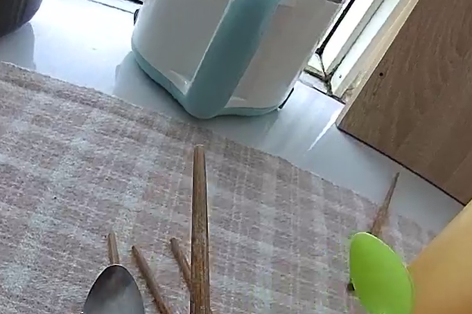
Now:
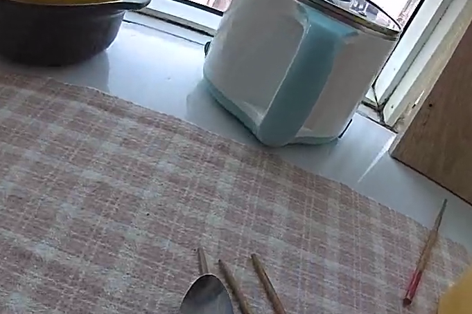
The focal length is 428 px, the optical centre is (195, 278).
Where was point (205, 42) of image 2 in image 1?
[135, 10]
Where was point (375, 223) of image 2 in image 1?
[317, 200]
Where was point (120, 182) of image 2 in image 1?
[27, 164]
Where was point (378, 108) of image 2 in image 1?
[325, 78]
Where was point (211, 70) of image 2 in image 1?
[139, 39]
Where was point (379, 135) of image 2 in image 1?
[326, 106]
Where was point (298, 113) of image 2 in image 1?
[228, 81]
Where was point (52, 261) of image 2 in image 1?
out of view
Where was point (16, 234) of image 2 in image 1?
out of view
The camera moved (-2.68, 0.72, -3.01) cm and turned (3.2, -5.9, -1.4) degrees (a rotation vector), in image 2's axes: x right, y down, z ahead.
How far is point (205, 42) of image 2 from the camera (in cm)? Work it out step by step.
Match in image 1: (135, 10)
Lens distortion: too large to triangulate
Depth by eye ≈ 49.6 cm
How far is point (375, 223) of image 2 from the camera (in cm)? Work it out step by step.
Match in image 1: (317, 200)
Lens distortion: too large to triangulate
Depth by eye ≈ 37.4 cm
